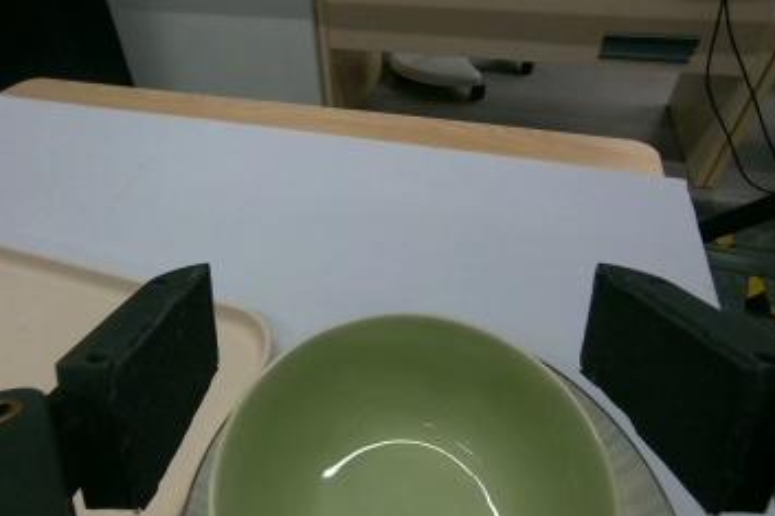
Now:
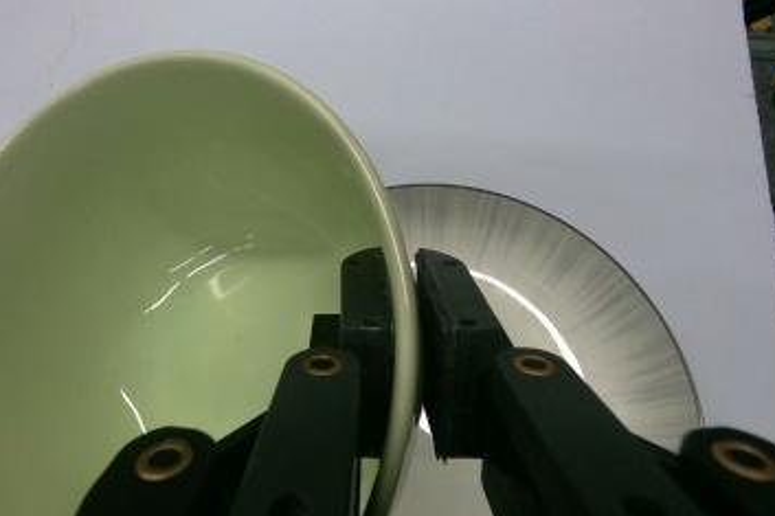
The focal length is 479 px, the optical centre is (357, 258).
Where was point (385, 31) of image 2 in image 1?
[405, 202]
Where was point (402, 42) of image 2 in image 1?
[419, 212]
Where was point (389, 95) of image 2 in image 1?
[405, 251]
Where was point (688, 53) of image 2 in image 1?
[656, 247]
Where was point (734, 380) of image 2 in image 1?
out of view
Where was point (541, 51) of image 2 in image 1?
[534, 232]
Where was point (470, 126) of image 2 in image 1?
[474, 284]
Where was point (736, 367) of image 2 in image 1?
out of view
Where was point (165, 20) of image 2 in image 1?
[221, 172]
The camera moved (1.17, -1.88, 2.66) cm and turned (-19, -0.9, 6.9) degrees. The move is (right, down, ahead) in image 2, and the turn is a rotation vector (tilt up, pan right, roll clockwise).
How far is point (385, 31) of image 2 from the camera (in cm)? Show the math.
Same point in image 1: (405, 202)
Lens distortion: small
Corrected for the turn = (405, 202) rotated by (19, 0.9, -6.9) degrees = (400, 21)
Shift in x = 400 - 385 = 15 px
Pixels from centre = 400 - 357 = 43 px
Depth = (focal length * move right - pixels from centre * move ahead) / shift = (479 * 1.17 - 43 * 2.66) / 15 = (560.43 - 114.38) / 15 = 446.05 / 15 = 29.7 cm
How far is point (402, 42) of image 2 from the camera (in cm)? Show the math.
Same point in image 1: (419, 212)
Lens distortion: small
Corrected for the turn = (419, 212) rotated by (19, 0.9, -6.9) degrees = (416, 31)
Shift in x = 416 - 402 = 14 px
Pixels from centre = 416 - 357 = 59 px
Depth = (focal length * move right - pixels from centre * move ahead) / shift = (479 * 1.17 - 59 * 2.66) / 14 = (560.43 - 156.94) / 14 = 403.49 / 14 = 28.8 cm
